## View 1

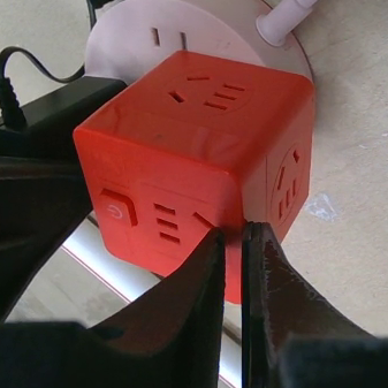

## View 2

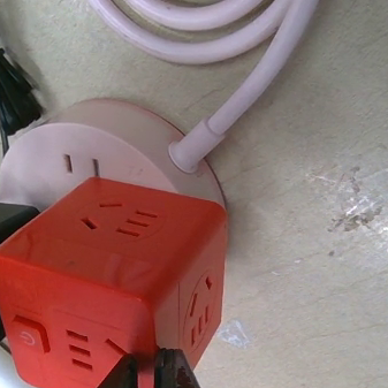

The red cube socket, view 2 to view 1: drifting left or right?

right

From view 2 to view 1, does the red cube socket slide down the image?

no

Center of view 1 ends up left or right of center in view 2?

left

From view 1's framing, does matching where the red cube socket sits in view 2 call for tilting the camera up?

yes

